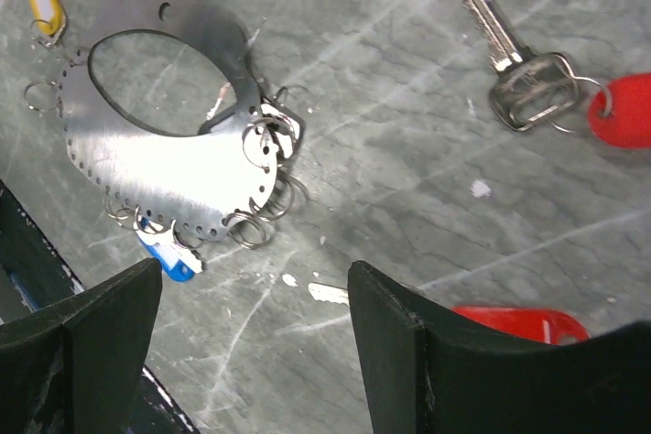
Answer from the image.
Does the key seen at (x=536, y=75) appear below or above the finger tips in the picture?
above
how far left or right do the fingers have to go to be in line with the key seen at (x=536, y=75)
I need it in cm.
9.4 centimetres to the right
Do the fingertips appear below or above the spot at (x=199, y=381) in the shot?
above
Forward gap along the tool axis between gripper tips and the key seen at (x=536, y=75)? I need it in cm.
3.8 centimetres
